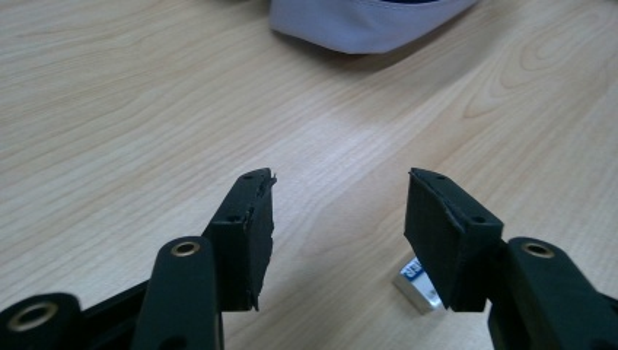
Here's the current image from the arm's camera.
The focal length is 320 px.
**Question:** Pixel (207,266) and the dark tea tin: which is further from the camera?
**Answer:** not visible

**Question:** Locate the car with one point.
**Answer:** not in this picture

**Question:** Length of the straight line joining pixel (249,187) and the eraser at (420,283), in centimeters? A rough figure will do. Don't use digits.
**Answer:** eight centimetres

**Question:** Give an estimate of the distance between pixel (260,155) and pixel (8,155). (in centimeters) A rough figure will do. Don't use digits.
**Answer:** twelve centimetres

